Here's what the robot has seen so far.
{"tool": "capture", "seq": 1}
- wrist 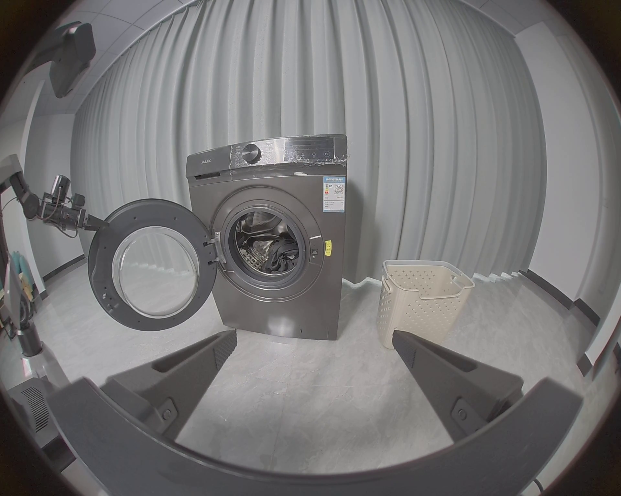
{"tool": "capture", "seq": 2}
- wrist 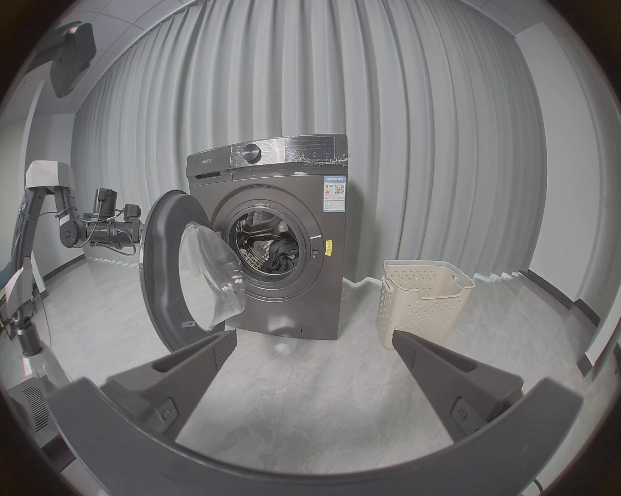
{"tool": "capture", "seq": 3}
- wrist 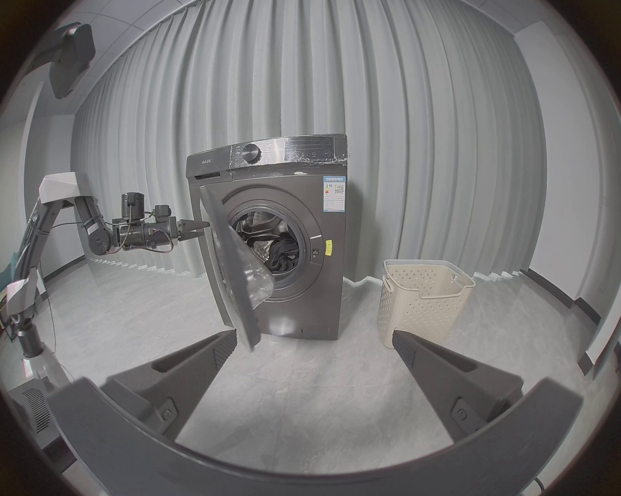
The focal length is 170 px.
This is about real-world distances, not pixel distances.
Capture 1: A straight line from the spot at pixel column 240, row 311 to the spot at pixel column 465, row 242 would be 1576 mm long.
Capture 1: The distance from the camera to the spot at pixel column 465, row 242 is 1011 mm.
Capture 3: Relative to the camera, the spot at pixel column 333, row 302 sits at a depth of 643 mm.
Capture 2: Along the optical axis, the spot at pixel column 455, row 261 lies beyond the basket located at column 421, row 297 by 544 mm.
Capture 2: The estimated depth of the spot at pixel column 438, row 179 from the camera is 902 mm.
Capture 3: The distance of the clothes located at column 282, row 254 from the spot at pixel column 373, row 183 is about 731 mm.
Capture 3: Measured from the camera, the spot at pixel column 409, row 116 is 784 mm away.
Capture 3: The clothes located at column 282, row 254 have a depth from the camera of 723 mm.
